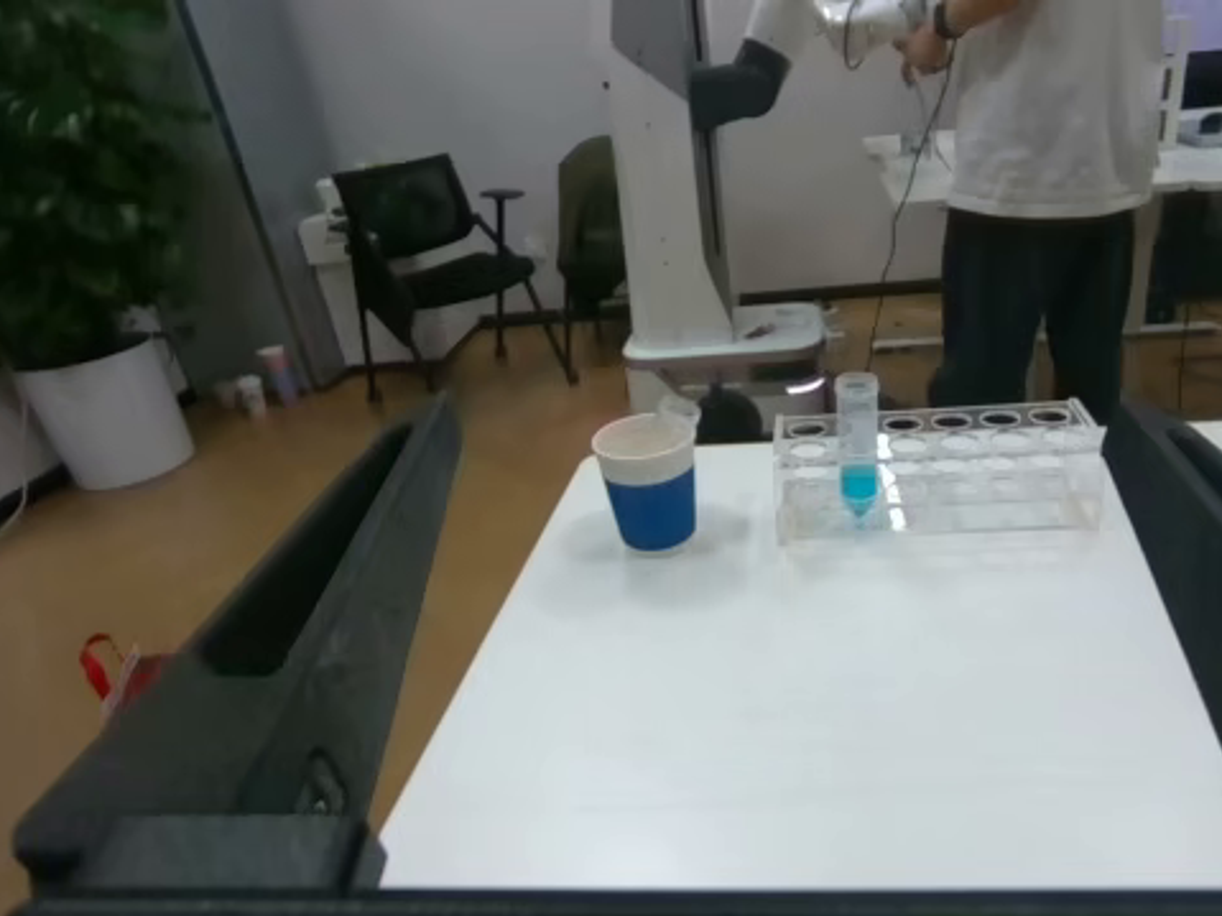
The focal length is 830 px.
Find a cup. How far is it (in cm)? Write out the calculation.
Position in the image: (644, 445)
Edge pixels: (644, 417), (644, 552)
Apparent span = 552 − 417 = 135 px
True span ≈ 10.4 cm
Distance = focal length × true span ÷ apparent span = 830 × 10.4 ÷ 135 = 63.9 cm
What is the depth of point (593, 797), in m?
0.439
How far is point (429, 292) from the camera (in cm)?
268.9
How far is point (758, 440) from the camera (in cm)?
236.3
